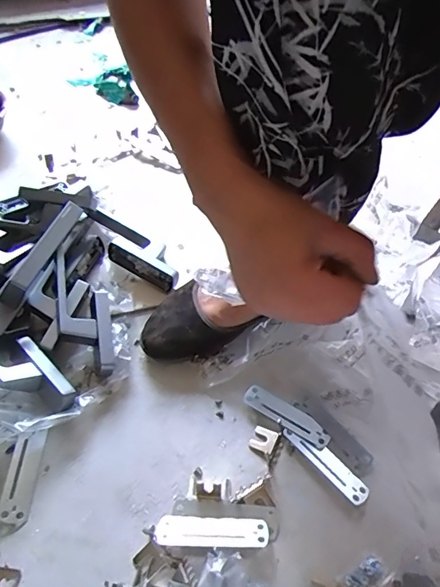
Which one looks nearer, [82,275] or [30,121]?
[82,275]

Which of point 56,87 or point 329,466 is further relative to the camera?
point 56,87

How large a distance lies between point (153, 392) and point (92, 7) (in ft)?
3.753

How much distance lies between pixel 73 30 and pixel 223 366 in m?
1.015

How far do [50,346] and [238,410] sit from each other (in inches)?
8.78

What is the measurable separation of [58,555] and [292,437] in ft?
0.791

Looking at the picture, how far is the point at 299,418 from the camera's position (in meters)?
0.471

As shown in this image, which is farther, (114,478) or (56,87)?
(56,87)

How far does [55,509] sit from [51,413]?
3.51 inches

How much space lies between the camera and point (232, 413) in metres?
0.479

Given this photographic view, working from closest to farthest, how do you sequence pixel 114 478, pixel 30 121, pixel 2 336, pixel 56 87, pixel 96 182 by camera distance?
pixel 114 478, pixel 2 336, pixel 96 182, pixel 30 121, pixel 56 87

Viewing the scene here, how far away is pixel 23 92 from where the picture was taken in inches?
35.19

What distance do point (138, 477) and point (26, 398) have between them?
0.143 m

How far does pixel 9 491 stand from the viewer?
0.424 m

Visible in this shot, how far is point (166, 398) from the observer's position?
489mm

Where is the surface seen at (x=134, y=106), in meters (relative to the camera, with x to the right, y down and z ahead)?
(-0.167, -0.367, 0.874)

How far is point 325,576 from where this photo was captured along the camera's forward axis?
0.381 metres

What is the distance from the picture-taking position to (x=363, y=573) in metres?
0.379

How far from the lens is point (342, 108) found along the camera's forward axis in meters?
0.258

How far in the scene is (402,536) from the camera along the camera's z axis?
39.6 centimetres

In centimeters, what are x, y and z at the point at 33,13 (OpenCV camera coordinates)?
(-47.3, -71.1, 113.2)

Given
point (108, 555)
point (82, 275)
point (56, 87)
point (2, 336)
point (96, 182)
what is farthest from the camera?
point (56, 87)

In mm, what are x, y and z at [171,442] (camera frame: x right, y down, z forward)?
(-50, 154, 459)
